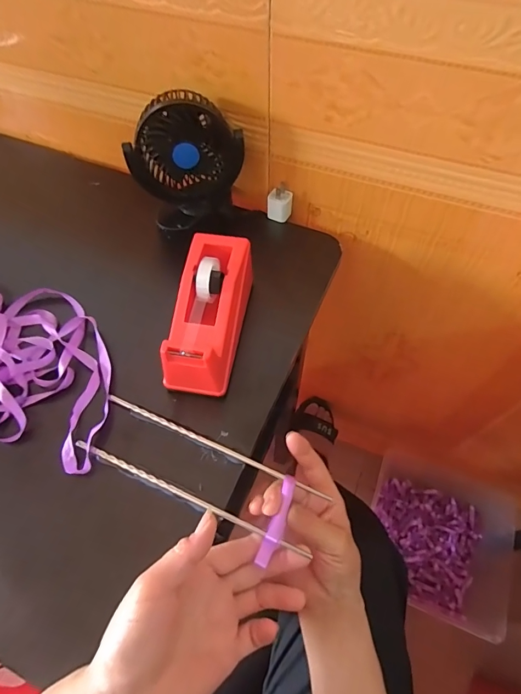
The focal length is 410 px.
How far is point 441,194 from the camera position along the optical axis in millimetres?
436

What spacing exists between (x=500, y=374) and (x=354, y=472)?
531 millimetres

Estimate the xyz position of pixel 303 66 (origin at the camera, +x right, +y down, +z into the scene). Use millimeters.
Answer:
(41, -270, 390)

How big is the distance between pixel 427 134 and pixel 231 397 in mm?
318

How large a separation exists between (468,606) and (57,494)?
101.0cm

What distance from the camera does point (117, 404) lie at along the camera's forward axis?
39.1 centimetres

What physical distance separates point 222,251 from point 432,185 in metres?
0.24

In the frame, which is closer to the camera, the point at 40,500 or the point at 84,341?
the point at 40,500

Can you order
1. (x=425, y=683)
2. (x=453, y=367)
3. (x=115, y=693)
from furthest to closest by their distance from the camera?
(x=425, y=683)
(x=453, y=367)
(x=115, y=693)

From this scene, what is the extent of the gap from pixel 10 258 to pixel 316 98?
48.8 cm

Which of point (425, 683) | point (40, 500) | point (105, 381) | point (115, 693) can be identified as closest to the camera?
point (115, 693)

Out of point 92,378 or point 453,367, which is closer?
point 92,378

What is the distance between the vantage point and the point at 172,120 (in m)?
0.41

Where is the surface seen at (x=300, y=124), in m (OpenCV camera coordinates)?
(0.044, -0.240, 0.438)

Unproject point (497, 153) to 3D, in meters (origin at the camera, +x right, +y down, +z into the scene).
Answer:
(0.222, -0.182, 0.380)

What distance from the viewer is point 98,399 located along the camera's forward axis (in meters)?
0.39

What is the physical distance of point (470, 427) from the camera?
0.83 meters

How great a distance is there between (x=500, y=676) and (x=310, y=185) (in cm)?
102.1

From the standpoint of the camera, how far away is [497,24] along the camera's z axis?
1.011 ft

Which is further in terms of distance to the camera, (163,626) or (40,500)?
(40,500)

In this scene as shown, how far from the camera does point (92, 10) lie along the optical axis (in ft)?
1.40

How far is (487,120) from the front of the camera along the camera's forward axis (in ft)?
1.19

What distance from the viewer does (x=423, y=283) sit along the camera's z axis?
55.1cm
